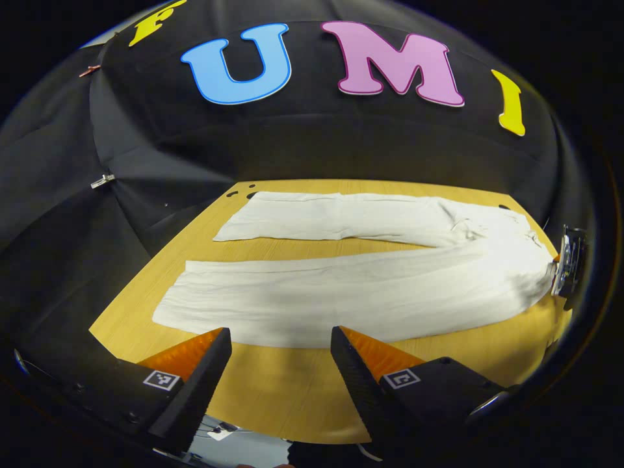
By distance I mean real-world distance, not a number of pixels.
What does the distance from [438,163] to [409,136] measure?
0.480 feet

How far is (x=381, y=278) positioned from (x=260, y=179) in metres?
0.523

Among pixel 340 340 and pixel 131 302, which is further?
pixel 131 302

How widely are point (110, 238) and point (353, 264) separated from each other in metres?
0.705

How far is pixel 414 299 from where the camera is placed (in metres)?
0.259

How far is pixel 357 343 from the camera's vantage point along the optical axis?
11.7 centimetres

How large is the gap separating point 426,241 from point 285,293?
28.2cm

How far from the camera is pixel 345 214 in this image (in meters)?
0.456

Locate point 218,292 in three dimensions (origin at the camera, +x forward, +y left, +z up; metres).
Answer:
(0.289, 0.143, -0.104)

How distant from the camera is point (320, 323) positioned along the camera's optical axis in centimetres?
24.2

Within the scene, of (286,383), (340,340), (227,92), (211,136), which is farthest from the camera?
(211,136)

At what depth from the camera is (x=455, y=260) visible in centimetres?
31.1

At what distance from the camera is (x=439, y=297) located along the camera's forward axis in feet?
0.836

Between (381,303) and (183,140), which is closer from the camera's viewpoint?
(381,303)

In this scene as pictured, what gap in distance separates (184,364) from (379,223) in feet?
1.364

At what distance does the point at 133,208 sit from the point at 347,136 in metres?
0.702

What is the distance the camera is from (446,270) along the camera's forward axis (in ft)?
0.975

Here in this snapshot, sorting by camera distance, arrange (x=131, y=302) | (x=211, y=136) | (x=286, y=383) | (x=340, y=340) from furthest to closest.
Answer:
(x=211, y=136)
(x=131, y=302)
(x=286, y=383)
(x=340, y=340)

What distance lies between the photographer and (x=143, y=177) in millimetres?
487

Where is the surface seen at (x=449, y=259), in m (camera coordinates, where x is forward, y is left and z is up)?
(0.317, -0.254, -0.049)

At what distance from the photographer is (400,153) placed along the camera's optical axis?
49.0cm

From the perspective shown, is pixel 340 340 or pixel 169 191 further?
pixel 169 191

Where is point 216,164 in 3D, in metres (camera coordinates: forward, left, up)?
(0.590, 0.304, 0.260)
